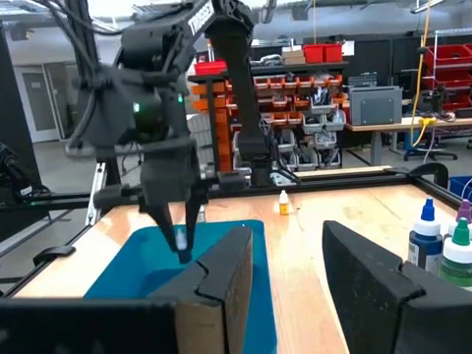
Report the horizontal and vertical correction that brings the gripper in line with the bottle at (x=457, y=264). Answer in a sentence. The gripper is lined up with the bottle at (x=457, y=264) once it moves 0.176 metres right and 0.122 metres down.
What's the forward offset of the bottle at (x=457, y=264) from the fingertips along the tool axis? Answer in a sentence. Along the tool axis, the bottle at (x=457, y=264) sits beyond the tool tip by 0.150 metres.
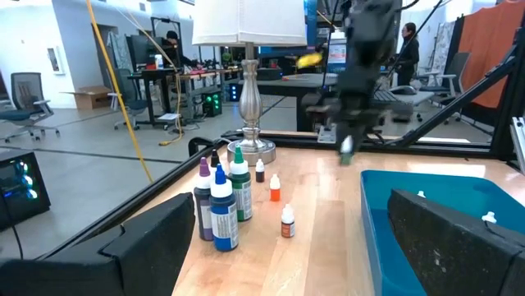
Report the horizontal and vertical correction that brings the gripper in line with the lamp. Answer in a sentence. The gripper is lined up with the lamp once it moves 0.066 metres left and 0.107 metres up.
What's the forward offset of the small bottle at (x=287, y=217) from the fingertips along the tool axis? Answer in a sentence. Along the tool axis, the small bottle at (x=287, y=217) sits beyond the tool tip by 0.231 metres.
